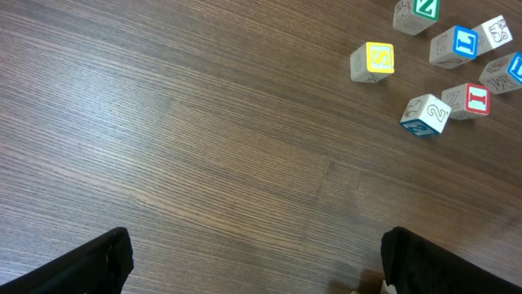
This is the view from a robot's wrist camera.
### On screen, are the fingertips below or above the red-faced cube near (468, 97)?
The fingertips appear below the red-faced cube near (468, 97) in the photo.

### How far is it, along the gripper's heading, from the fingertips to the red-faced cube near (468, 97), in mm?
196 mm forward.

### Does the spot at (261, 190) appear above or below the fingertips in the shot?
The spot at (261, 190) appears above the fingertips in the shot.

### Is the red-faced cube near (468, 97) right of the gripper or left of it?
Right, judging by the image.

